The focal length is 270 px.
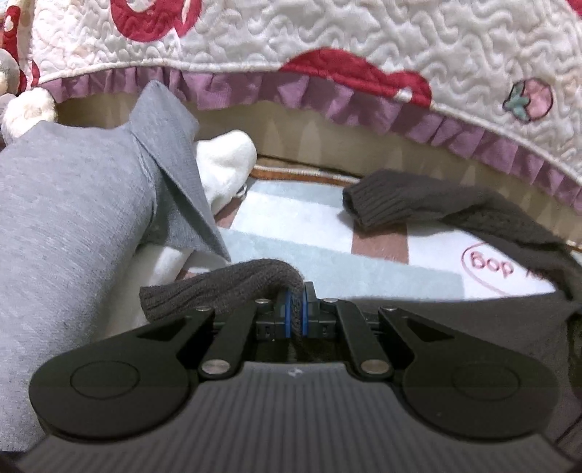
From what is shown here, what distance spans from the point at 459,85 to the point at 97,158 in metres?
0.373

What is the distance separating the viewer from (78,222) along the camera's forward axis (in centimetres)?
14.0

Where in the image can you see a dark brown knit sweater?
(454,320)

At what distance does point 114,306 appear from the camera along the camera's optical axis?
161 millimetres

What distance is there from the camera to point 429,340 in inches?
3.02

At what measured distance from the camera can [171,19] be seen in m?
0.236

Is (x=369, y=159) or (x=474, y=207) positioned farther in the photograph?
(x=369, y=159)

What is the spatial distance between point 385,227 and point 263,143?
198mm

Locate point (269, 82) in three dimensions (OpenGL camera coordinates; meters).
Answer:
(-0.031, 0.177, -0.289)

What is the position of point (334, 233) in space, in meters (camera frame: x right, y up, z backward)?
(0.043, -0.003, -0.303)

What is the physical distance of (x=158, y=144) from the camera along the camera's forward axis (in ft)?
0.681

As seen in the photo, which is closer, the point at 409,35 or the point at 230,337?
the point at 230,337

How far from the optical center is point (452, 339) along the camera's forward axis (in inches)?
2.68

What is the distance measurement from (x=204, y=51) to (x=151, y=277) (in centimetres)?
25.0

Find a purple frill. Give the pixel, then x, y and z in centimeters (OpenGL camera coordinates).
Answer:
[363,97], at (7.7, 15.1, -27.6)

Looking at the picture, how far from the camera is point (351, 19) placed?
0.217 meters

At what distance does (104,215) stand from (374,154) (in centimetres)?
31.5

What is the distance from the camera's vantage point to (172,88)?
27.6 centimetres

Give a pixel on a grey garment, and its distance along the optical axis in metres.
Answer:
(73,218), 0.139 metres

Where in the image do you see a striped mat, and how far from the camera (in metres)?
(327, 240), 0.296 metres

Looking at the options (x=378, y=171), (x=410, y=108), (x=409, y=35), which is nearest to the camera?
(x=409, y=35)
